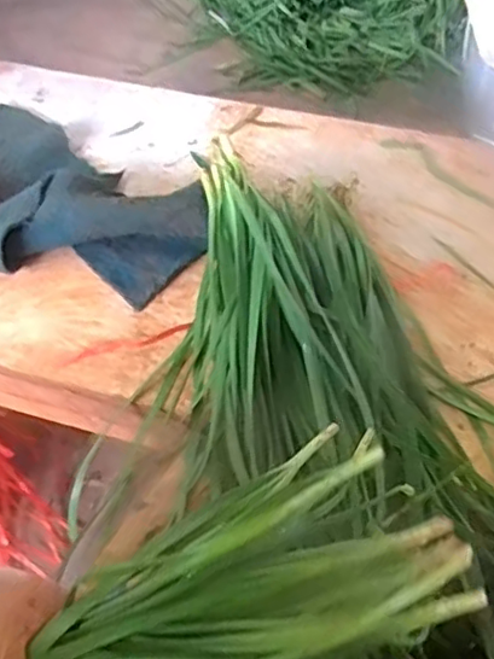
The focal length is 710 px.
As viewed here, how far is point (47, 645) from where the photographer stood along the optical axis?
1.064ft

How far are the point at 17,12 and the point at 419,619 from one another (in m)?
1.734

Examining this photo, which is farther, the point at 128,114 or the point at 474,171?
the point at 128,114

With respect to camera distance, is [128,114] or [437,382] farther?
[128,114]

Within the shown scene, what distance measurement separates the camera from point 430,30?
1364 millimetres

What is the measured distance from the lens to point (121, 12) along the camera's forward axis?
163.7 centimetres

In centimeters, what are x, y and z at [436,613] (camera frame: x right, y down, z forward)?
(8.2, 12.3, 29.4)

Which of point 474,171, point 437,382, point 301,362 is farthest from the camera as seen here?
point 474,171

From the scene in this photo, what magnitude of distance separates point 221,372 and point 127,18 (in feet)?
4.278

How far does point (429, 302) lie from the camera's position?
0.659m

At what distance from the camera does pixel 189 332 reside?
633 millimetres

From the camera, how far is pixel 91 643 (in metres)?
0.320

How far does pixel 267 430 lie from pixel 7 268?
0.320 m

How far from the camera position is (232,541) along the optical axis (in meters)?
0.322

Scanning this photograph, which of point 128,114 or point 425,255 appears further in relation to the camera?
point 128,114

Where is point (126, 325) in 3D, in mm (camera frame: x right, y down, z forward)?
(-112, -3, 661)

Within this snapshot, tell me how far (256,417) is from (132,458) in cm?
12.9

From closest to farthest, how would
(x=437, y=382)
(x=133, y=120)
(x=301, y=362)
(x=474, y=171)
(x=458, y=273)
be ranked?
(x=301, y=362) → (x=437, y=382) → (x=458, y=273) → (x=474, y=171) → (x=133, y=120)

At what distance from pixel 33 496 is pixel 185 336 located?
430 mm

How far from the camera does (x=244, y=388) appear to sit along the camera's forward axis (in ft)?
1.755

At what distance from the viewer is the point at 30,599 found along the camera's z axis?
334 millimetres

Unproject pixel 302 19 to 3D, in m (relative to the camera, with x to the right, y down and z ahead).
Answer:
(0.109, -0.600, 1.440)
